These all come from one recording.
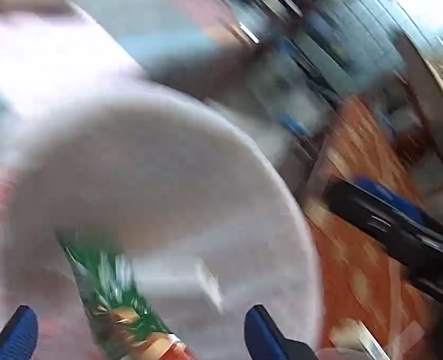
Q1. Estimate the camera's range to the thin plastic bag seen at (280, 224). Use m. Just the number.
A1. 0.313

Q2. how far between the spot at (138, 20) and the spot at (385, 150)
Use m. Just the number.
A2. 1.100

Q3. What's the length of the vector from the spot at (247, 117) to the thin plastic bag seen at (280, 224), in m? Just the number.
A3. 1.063

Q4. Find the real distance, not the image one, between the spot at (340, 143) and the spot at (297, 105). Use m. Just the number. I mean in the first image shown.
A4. 1.037

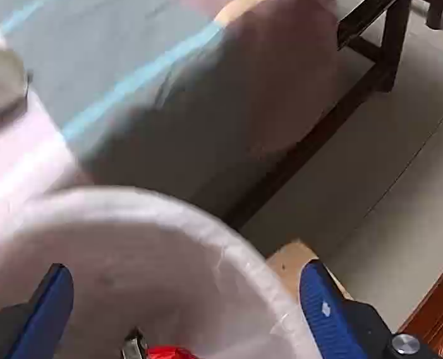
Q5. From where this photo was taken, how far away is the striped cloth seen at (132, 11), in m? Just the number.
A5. 0.319

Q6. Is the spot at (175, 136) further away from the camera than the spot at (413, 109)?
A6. Nope

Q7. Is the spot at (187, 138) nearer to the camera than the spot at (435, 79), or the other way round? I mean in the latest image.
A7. spot at (187, 138)

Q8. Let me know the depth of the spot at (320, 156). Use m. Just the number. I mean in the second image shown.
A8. 0.735

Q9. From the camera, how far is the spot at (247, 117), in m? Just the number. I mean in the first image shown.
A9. 1.332

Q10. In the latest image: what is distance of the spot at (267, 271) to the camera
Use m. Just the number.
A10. 0.190

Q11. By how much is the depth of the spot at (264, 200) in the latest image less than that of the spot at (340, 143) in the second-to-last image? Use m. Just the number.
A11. 0.149

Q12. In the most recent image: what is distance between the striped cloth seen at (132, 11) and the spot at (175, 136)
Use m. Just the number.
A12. 0.130

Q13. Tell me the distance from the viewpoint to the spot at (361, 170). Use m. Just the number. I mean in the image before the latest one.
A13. 0.827

